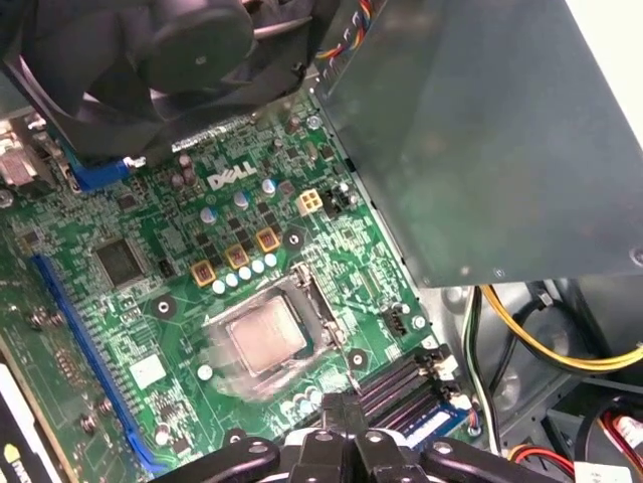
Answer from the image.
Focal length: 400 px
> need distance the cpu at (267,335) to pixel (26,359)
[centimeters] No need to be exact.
About 10 cm.
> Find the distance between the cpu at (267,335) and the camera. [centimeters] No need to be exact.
Approximately 20 cm.
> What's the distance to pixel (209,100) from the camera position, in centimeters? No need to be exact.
The camera is 16 cm from pixel (209,100).
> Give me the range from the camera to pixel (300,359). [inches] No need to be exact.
Close to 8 in.
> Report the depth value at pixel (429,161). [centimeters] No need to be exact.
Pixel (429,161) sits about 18 cm away.
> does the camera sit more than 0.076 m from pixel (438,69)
yes
